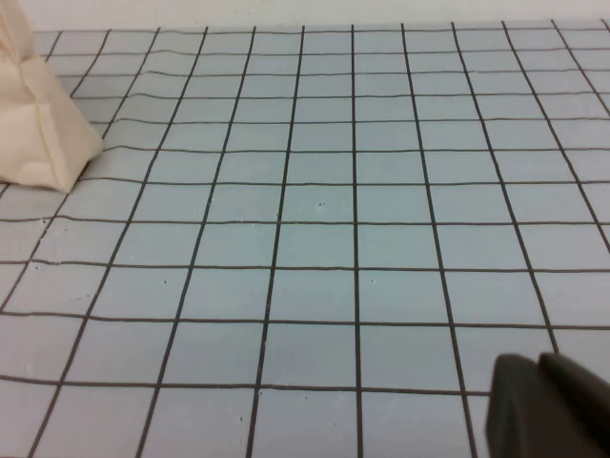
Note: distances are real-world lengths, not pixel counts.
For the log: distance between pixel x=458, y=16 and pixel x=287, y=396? 0.479 meters
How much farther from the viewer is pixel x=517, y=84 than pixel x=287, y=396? 0.225 meters
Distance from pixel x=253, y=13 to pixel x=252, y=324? 0.400 meters
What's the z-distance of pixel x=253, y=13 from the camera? 0.603 meters
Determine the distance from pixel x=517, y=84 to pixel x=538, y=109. 0.044 meters
